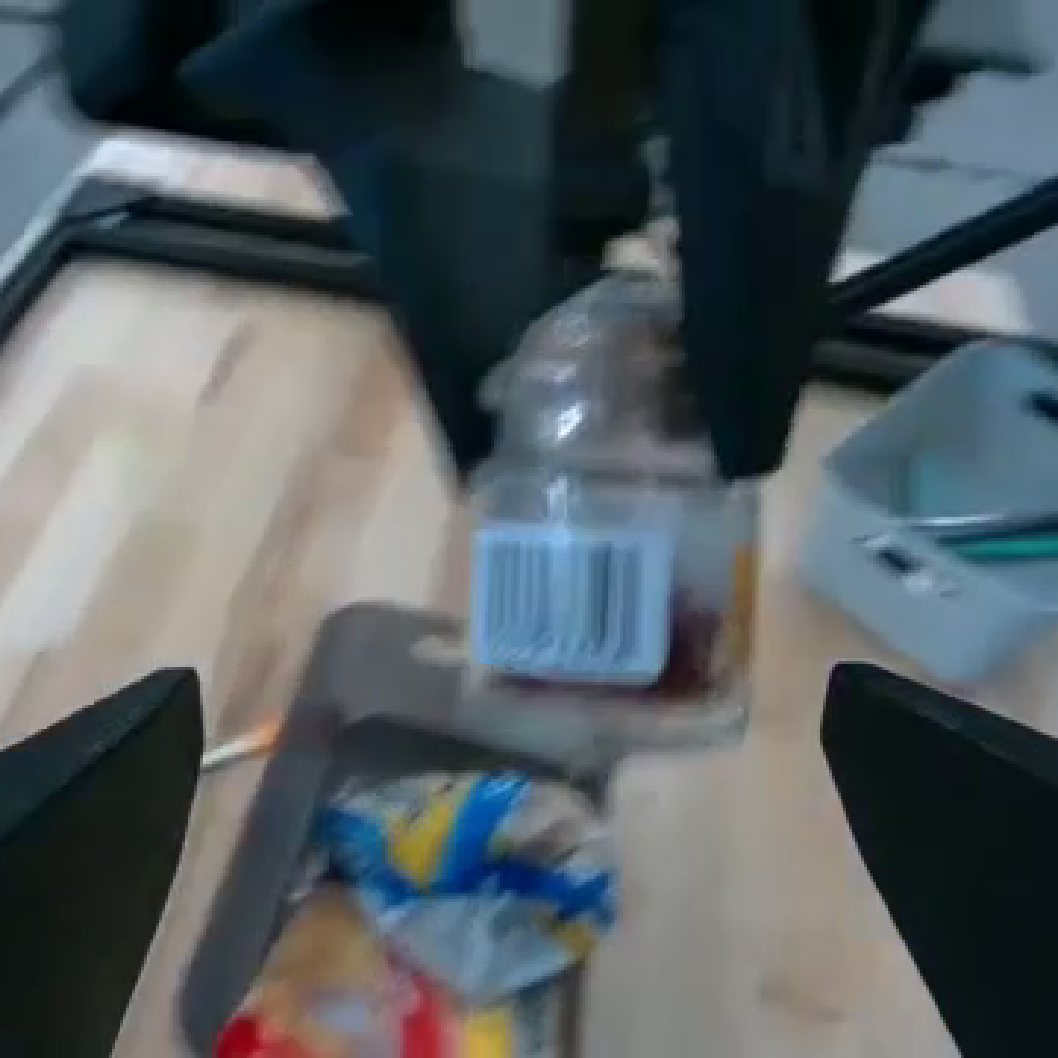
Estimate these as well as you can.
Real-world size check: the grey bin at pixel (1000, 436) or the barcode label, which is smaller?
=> The barcode label
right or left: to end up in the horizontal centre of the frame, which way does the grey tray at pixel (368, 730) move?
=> Right
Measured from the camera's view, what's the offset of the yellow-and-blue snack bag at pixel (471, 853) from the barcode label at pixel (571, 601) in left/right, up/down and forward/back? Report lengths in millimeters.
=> 3 millimetres to the left; 101 millimetres down; 212 millimetres forward
